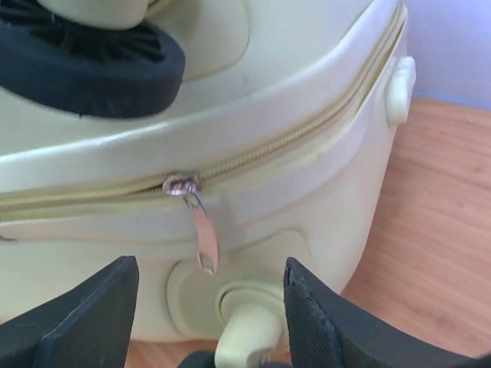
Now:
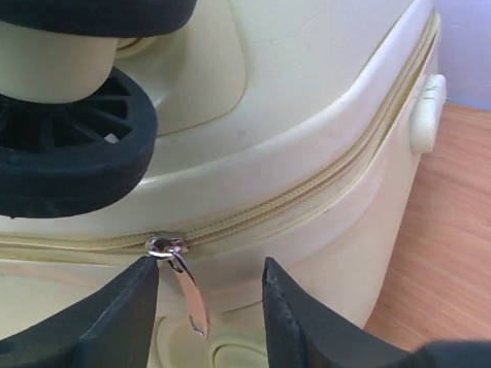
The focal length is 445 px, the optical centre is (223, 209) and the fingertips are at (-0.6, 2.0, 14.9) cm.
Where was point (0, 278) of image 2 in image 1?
[15, 246]
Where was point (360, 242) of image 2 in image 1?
[346, 193]
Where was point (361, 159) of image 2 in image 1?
[346, 112]
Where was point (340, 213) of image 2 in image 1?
[330, 159]
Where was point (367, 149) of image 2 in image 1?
[351, 105]
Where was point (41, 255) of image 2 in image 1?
[60, 212]
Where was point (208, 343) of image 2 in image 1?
[216, 289]
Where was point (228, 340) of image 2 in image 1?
[236, 284]
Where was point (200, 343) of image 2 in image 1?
[208, 292]
